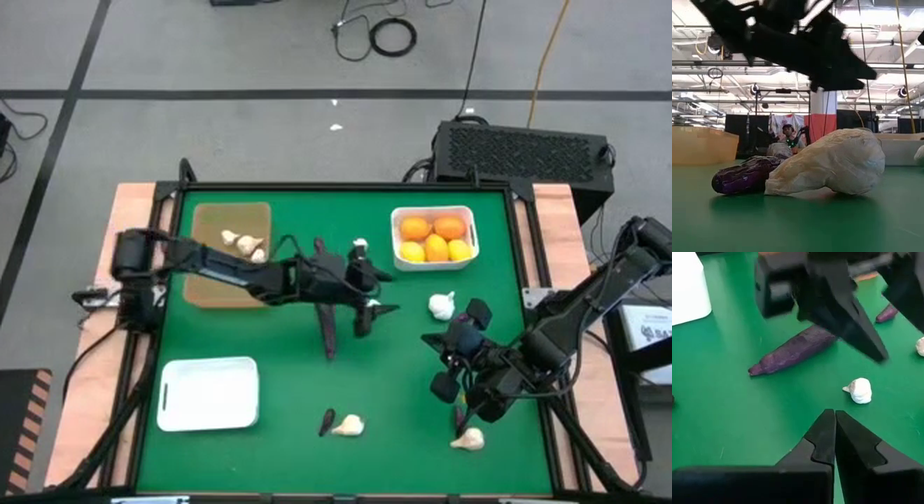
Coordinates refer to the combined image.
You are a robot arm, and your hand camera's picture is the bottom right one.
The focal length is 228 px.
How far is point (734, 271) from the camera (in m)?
0.50
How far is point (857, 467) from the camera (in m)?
0.07
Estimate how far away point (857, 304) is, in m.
0.16
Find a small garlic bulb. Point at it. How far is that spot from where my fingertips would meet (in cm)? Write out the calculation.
Where the fingertips would meet: pixel (837, 417), depth ≈ 10.9 cm
Small garlic bulb: pixel (858, 389), depth ≈ 30.4 cm
Ahead = object depth - fingertip depth = 30.4 - 10.9 = 19.5 cm
Right of the fingertips ≈ 4.7 cm
Down from the fingertips ≈ -0.4 cm
Distance = sqrt(ahead^2 + right^2 + down^2) = sqrt(19.5^2 + 4.7^2 + (-0.4)^2) = 20.1 cm
